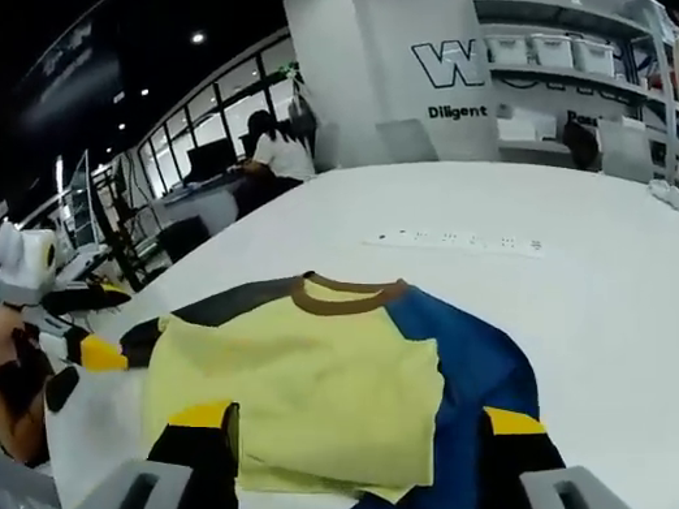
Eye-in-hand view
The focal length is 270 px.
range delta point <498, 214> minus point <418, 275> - 101 mm
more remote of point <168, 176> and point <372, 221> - point <168, 176>
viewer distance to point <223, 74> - 3341 mm
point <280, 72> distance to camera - 3041 mm
